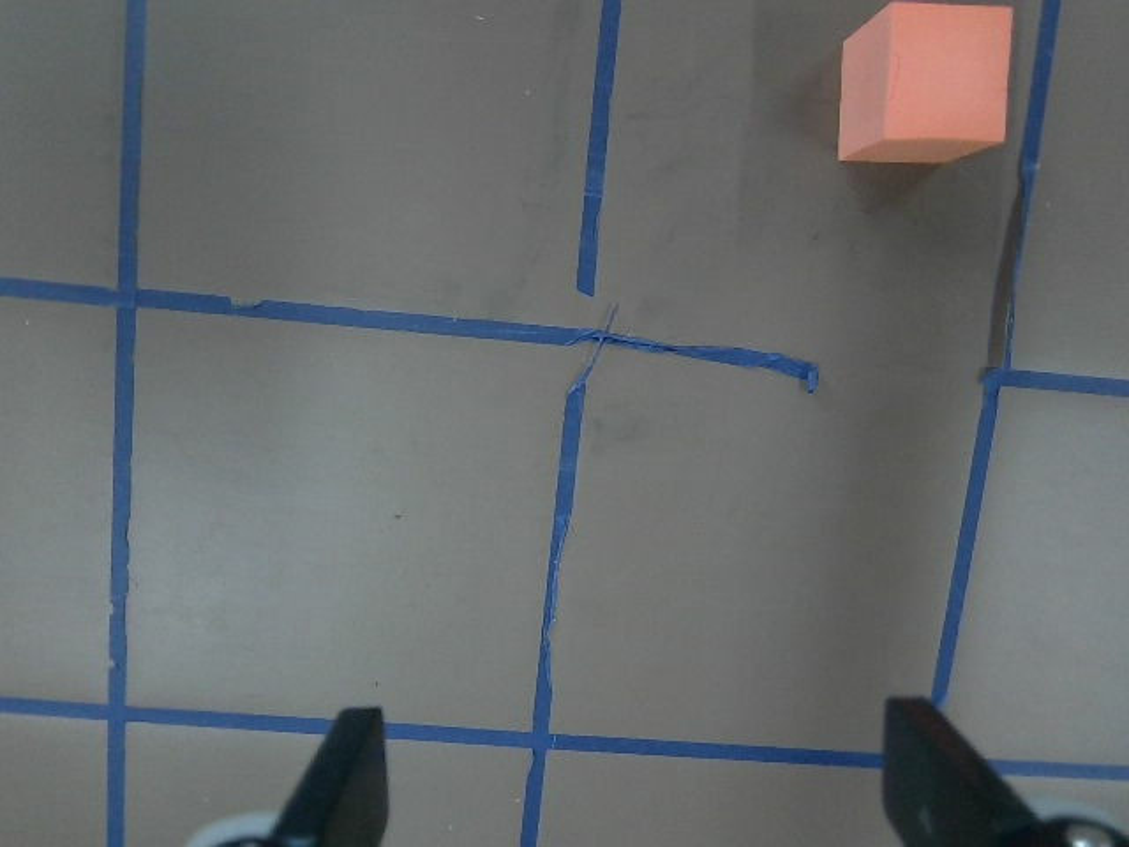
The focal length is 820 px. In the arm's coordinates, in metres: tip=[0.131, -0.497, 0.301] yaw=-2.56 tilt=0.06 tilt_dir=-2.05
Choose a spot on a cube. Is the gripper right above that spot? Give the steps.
Cube: pixel (927, 66)
Spot straight below the gripper: (563, 481)
Error right in the image ≈ 0.173 m
Error up in the image ≈ 0.201 m
Image right, in the arm's axes = (cos(yaw), sin(yaw)) = (cos(-2.56), sin(-2.56)) = (-0.836, -0.549)
Image up, in the arm's axes = (-sin(yaw), cos(yaw)) = (0.549, -0.836)
Move = error right * image right + error up * image up = 0.173 * (-0.836, -0.549) + 0.201 * (0.549, -0.836) = (-0.034, -0.263) m
Goal = tip + move = (0.131, -0.497) + (-0.034, -0.263) = (0.097, -0.760) m
Length of the move = sqrt((-0.034)^2 + (-0.263)^2) = 0.265 m
Lined up (within 0.02 m)? 0.265 >= 0.02, so no
